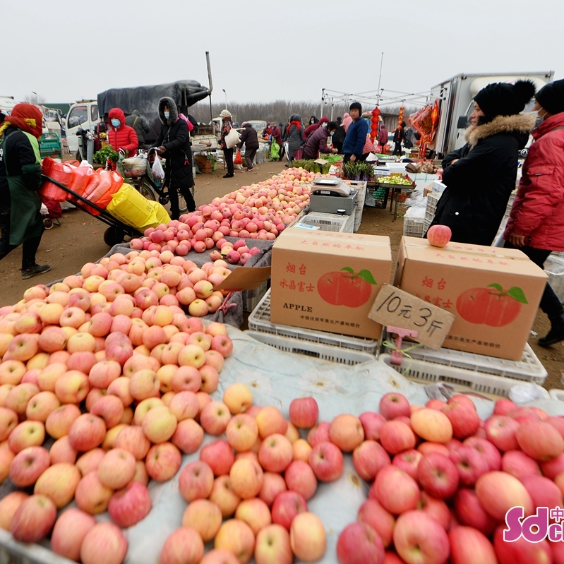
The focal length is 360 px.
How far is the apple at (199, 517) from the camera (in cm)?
136.8
